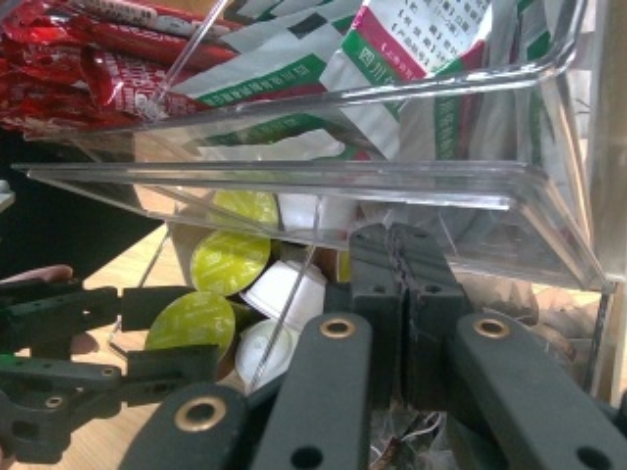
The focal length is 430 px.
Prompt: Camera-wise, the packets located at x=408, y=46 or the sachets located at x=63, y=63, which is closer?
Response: the packets

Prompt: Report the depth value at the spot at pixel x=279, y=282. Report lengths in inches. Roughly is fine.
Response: 9 inches

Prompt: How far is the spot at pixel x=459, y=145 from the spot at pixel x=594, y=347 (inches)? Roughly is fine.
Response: 3 inches

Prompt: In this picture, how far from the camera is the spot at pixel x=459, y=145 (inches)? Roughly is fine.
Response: 4 inches

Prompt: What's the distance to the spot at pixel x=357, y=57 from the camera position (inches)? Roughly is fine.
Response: 4 inches

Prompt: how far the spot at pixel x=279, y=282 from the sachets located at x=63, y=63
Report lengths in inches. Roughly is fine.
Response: 5 inches

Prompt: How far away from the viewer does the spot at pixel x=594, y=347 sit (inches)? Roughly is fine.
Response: 5 inches

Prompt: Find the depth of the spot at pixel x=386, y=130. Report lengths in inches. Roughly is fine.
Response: 4 inches

